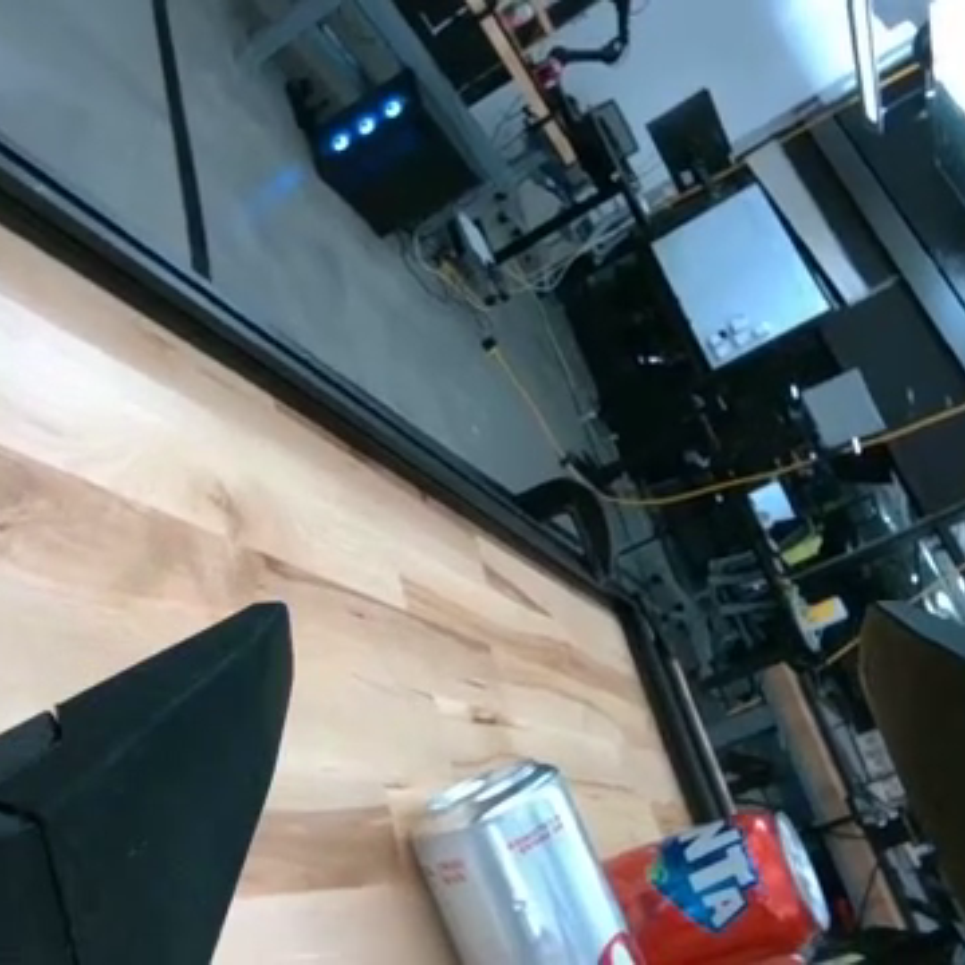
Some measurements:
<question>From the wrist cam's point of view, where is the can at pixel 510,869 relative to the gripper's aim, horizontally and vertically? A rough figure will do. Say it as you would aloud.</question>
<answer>Six millimetres left, one hundred ninety-one millimetres down.</answer>
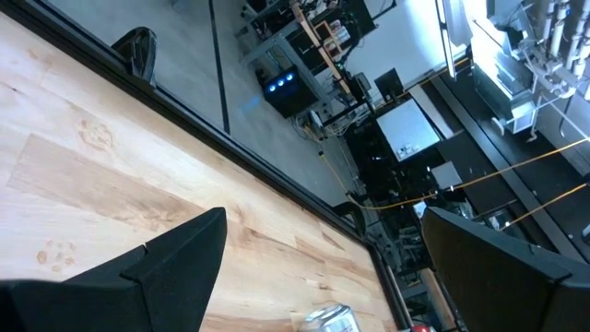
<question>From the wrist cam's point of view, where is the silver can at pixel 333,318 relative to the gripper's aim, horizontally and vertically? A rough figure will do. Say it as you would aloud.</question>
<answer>Twenty-nine millimetres right, two hundred sixteen millimetres down.</answer>
